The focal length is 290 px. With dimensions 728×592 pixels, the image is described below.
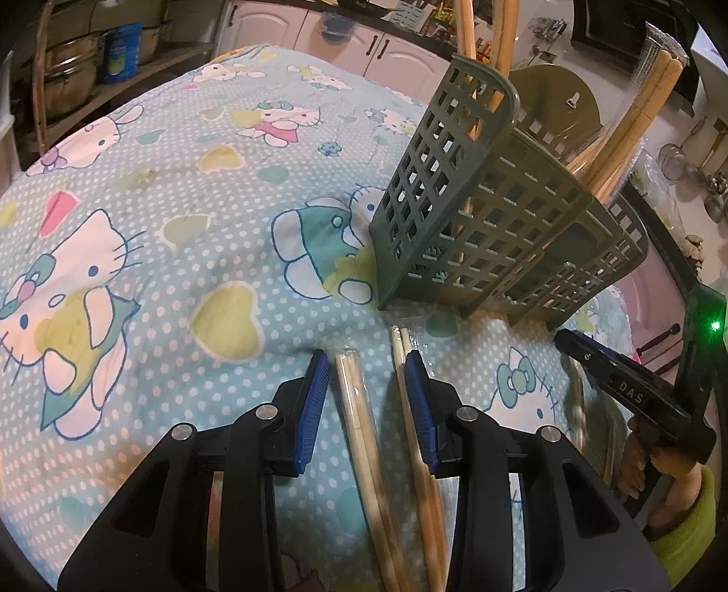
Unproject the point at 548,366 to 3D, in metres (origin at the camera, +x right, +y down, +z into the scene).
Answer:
(0.140, 0.054, 0.180)

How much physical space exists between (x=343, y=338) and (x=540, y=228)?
0.351 feet

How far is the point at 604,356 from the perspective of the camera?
152 millimetres

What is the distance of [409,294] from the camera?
0.506 feet

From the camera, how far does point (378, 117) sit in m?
0.315

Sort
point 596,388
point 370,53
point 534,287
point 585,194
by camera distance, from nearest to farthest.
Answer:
point 585,194, point 534,287, point 596,388, point 370,53

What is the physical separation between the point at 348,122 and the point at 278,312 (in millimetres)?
248

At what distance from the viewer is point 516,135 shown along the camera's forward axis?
7.6 cm

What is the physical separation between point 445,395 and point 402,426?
4.0 cm

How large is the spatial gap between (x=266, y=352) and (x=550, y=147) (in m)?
0.210

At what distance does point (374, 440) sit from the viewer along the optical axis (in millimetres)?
107

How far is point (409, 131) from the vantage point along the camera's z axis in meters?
0.328

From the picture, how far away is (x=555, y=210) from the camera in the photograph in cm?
10.3

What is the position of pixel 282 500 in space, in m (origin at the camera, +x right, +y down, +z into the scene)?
(-0.029, 0.074, 0.081)

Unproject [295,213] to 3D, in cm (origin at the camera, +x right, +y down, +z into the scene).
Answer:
(-3.8, -4.6, 15.2)

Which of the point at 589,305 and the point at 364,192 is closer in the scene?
the point at 364,192

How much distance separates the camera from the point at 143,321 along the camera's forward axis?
0.091m

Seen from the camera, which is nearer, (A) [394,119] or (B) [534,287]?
(B) [534,287]

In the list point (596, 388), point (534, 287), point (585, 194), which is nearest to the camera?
point (585, 194)

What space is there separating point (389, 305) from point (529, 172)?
9.5 cm

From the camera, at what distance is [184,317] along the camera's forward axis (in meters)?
0.102

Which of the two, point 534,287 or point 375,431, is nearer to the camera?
point 375,431

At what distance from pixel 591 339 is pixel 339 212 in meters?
0.227
